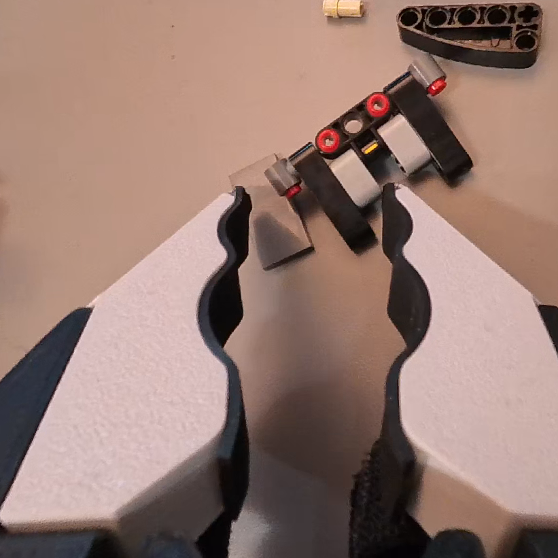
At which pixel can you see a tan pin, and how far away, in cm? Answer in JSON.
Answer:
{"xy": [344, 8], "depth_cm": 16.2}

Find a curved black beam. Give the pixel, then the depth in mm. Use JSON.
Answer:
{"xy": [473, 32], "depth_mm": 146}

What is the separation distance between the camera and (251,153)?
6.63 inches

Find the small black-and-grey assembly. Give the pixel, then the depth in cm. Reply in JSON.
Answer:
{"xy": [377, 155], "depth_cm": 14.9}

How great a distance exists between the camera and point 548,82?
142 mm

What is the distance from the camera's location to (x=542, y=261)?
0.14 m

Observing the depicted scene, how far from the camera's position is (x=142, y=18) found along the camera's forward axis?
19.3 cm

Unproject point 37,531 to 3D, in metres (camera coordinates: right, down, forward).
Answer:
(-0.027, 0.028, 0.065)

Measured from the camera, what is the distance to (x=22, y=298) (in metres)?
0.19

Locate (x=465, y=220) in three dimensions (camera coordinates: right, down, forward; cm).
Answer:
(5.1, -1.6, 14.3)

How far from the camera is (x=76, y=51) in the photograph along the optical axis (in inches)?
7.90

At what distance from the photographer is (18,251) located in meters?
0.19

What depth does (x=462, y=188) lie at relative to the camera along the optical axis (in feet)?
0.48
